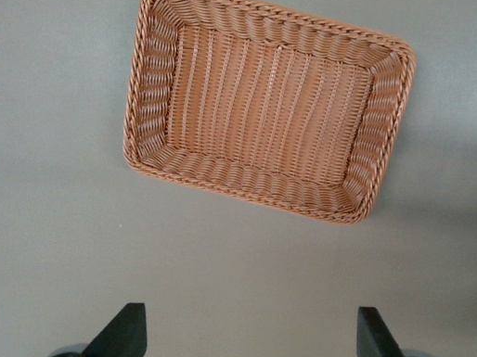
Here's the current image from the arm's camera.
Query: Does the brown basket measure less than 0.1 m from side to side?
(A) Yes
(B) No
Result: B
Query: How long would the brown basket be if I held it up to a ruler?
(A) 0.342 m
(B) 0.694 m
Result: A
